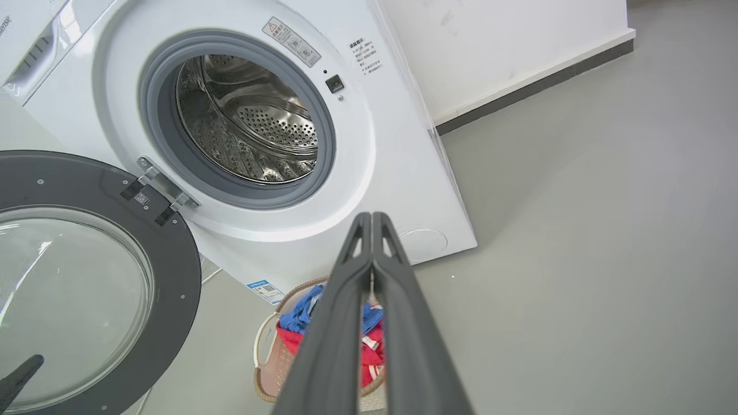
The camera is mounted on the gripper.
Prompt: Along the viewing direction, how far away is point (x=643, y=368)?
A. 27.5 inches
B. 15.4 inches
Response: B

Prompt: Along the viewing direction, how far away is point (x=571, y=60)?
A. 79.3 inches
B. 53.4 inches
C. 35.9 inches
Response: C

Prompt: Along the viewing direction, how far away is point (x=422, y=183)?
A. 20.9 inches
B. 32.1 inches
Response: A

Prompt: Along the viewing direction, how far away is point (x=432, y=288)?
A. 26.2 inches
B. 13.0 inches
Response: A

